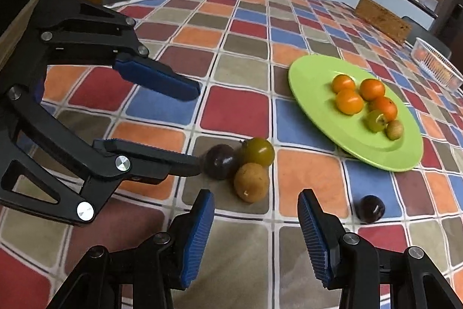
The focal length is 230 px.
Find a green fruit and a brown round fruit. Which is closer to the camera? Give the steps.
Green fruit: pixel (257, 151), depth ≈ 18.0 cm
Brown round fruit: pixel (251, 179), depth ≈ 15.9 cm
Compare the depths: 15.9 < 18.0
Answer: brown round fruit
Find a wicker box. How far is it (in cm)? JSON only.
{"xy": [369, 11], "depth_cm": 79.0}
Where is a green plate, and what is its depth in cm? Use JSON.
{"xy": [311, 74], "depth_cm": 31.2}
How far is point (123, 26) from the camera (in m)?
0.120
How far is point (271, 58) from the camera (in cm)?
33.7
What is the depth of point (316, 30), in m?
0.501
